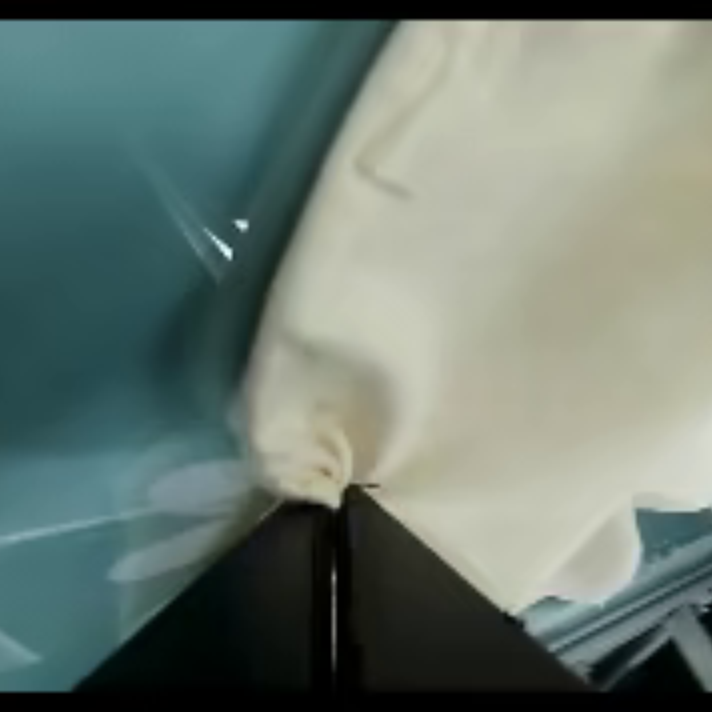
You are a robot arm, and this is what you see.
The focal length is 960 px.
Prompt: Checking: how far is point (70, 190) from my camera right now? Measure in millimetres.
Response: 113 mm

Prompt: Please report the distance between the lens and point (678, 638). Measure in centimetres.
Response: 59.9 cm

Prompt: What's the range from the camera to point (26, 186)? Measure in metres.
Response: 0.109 m

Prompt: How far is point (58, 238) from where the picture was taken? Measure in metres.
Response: 0.116 m

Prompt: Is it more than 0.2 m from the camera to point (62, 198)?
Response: No

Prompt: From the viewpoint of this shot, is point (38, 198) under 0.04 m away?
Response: No

